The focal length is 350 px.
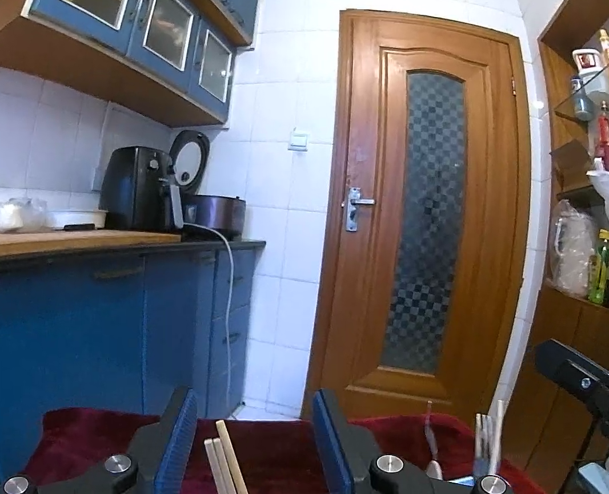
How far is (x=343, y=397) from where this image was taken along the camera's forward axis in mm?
1427

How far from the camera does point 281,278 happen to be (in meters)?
1.51

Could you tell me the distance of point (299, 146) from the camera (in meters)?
1.49

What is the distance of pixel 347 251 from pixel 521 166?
87.2 cm

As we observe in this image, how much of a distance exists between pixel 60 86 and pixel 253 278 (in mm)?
1120

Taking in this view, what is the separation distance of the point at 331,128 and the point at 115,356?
47.80 inches

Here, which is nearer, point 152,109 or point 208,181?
point 152,109

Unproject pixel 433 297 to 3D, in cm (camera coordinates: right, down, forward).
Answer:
(53.5, 19.1, 138.0)

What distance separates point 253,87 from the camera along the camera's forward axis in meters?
1.52

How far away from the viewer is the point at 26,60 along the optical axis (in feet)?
2.19

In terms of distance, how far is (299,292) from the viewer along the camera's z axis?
4.917 feet

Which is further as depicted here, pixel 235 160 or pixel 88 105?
pixel 235 160

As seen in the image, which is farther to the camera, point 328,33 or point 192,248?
point 328,33

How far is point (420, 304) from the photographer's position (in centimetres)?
139.0

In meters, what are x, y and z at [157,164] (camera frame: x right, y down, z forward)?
(-0.454, -0.277, 1.032)

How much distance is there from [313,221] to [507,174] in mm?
871

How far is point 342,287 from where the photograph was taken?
1436 mm
